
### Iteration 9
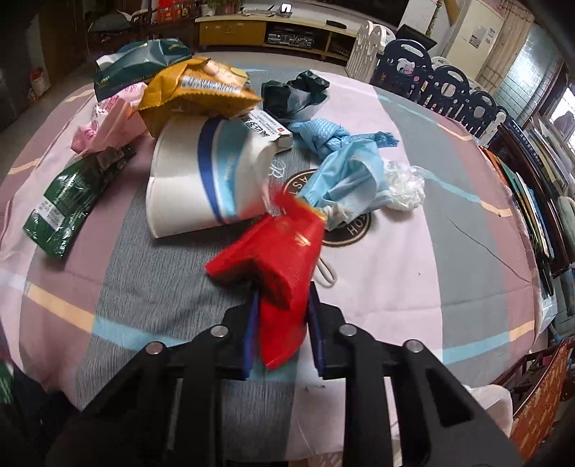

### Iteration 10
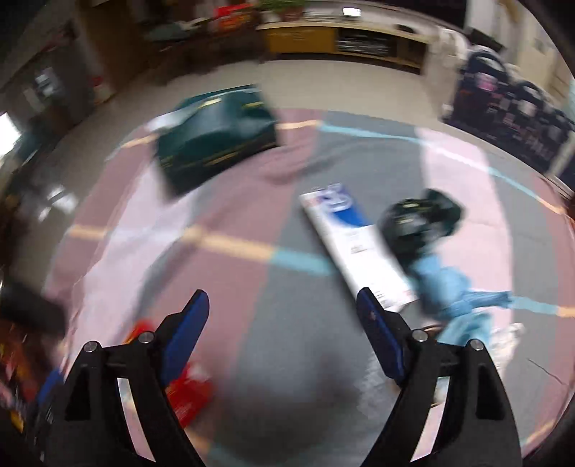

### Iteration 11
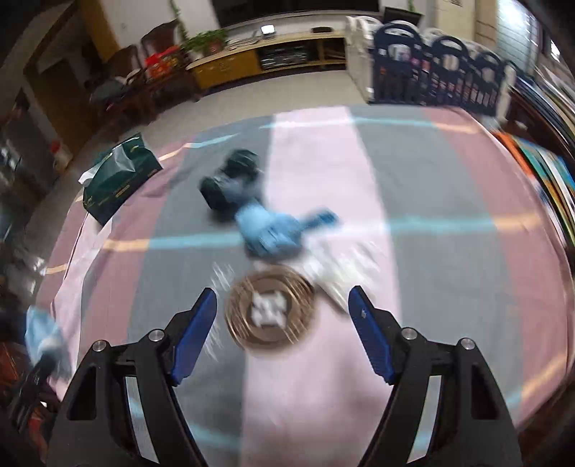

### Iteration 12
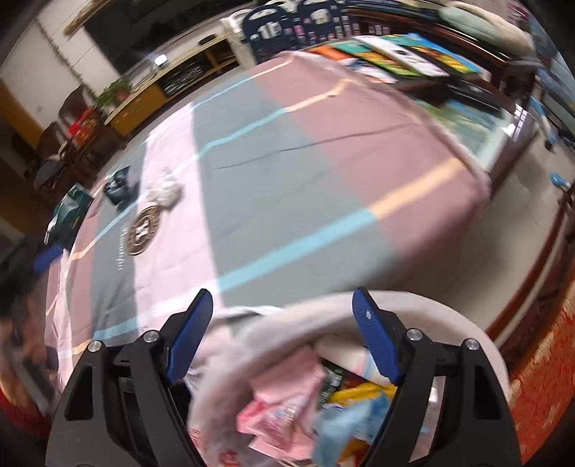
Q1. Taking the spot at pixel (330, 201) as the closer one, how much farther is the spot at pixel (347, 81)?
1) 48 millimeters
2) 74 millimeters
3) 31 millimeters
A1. 2

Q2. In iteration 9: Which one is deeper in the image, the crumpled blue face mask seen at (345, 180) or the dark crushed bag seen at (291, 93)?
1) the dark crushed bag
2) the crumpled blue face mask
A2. 1

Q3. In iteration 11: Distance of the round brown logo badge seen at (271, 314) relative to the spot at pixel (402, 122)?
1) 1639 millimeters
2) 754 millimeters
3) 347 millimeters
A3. 3

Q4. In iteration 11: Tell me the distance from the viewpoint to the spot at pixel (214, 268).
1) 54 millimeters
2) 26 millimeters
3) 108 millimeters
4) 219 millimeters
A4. 4

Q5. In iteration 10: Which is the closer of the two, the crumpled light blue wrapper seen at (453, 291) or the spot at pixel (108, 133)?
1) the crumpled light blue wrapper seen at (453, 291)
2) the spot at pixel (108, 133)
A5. 1

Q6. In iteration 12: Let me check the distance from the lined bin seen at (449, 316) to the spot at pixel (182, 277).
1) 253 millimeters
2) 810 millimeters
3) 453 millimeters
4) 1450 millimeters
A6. 1

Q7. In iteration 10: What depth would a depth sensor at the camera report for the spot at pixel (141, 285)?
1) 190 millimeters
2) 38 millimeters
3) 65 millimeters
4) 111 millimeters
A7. 1

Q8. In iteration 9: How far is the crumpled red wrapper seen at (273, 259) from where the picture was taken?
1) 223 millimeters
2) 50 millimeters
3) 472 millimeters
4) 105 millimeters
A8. 4

